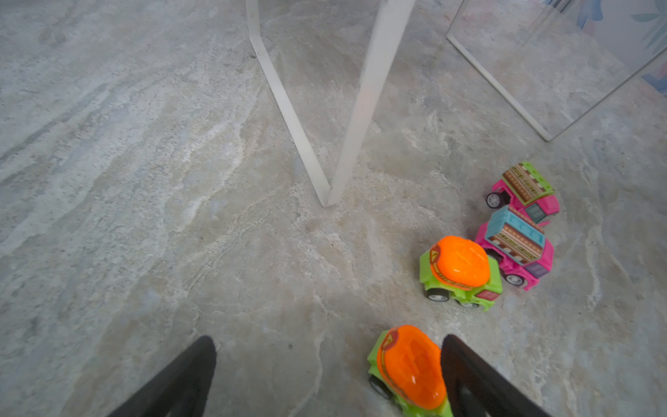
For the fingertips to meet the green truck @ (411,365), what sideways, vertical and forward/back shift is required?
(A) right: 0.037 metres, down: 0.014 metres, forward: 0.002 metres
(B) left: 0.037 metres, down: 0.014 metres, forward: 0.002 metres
(A)
